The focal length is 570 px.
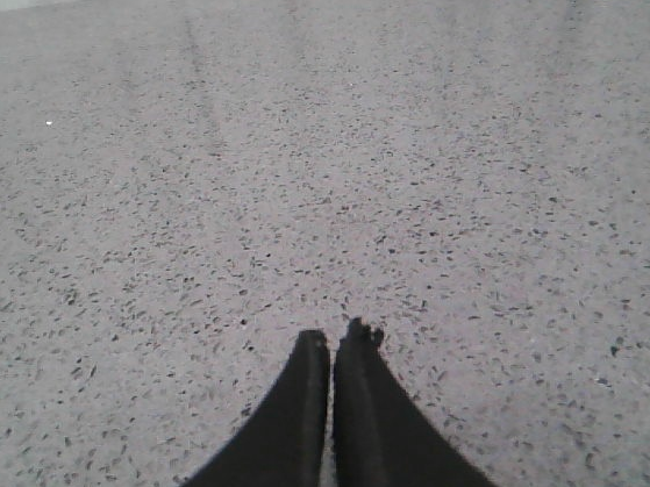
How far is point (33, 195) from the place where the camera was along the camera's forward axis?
269 millimetres

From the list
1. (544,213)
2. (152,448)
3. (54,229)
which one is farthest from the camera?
(54,229)

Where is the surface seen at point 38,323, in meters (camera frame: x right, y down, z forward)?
(-0.098, 0.027, 0.201)

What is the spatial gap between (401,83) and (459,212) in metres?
0.126

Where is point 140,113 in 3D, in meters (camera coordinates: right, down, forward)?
(-0.106, -0.075, 0.327)

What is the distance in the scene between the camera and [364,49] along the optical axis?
14.39 inches

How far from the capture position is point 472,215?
0.218m

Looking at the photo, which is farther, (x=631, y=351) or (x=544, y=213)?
(x=544, y=213)

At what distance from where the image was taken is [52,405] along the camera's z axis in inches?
6.82

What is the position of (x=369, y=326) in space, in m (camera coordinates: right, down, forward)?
(0.013, 0.025, 0.175)

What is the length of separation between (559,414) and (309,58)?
277 mm

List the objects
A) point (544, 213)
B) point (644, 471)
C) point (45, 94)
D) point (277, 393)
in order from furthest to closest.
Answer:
1. point (45, 94)
2. point (544, 213)
3. point (644, 471)
4. point (277, 393)

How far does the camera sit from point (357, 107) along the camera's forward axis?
0.301m

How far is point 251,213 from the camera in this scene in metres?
0.237

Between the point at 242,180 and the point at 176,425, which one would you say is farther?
the point at 242,180

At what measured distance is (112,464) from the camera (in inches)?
6.15

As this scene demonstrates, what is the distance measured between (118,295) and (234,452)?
14.7cm

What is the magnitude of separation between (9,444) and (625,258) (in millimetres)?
195

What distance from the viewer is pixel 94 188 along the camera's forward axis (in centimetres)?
26.7

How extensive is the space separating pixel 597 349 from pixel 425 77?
0.201 m

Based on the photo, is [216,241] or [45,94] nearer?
[216,241]

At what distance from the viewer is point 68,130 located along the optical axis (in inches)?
12.60

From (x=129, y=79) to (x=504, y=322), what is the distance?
0.973 ft
